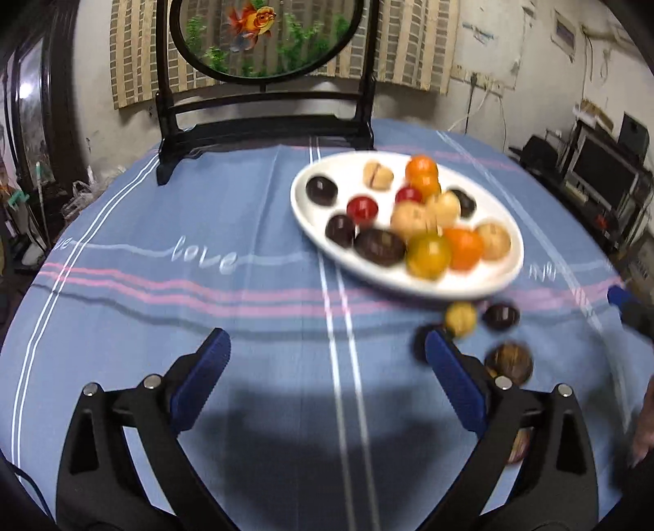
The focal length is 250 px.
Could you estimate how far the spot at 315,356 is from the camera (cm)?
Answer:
That's 15.4 centimetres.
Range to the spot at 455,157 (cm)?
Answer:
The depth is 40.9 centimetres.
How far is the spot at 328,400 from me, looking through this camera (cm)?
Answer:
Close to 13.4 centimetres.
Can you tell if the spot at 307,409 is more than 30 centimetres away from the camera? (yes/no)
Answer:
no
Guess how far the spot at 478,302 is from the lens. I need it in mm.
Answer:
The camera is 190 millimetres from the spot at 478,302.
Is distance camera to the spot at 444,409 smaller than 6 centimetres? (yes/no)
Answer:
no
